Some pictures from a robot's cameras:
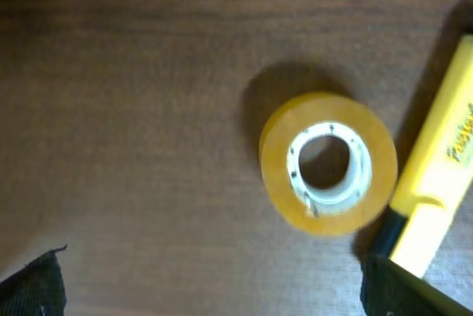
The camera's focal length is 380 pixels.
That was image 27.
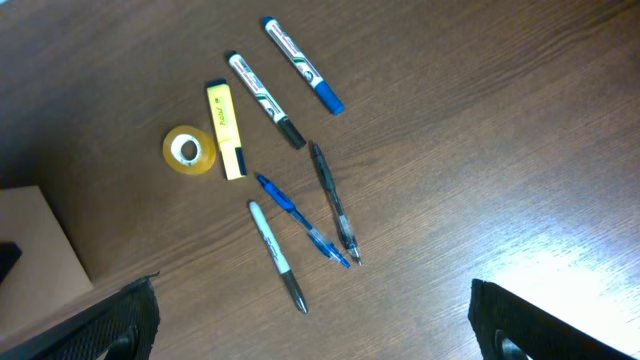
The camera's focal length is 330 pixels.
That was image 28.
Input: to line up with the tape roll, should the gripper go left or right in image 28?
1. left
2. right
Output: 1.
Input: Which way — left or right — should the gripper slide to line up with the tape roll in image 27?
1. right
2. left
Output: 1.
